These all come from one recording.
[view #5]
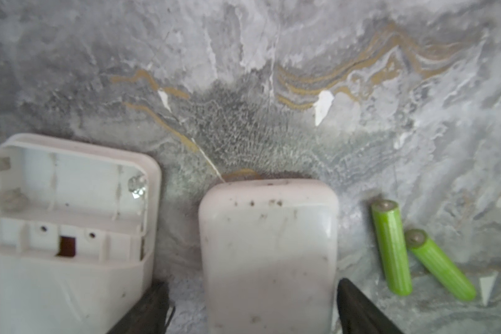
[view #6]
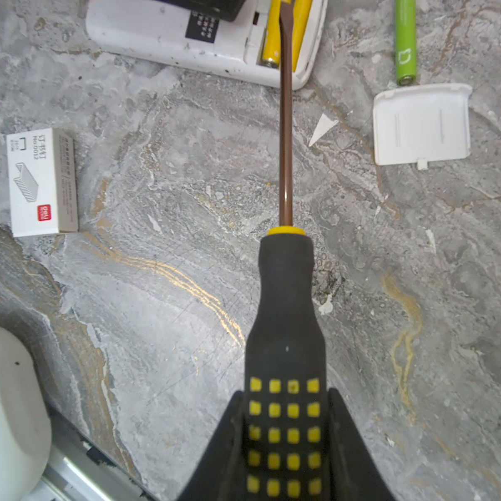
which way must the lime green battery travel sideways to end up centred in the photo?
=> Left
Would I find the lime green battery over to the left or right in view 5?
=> Right
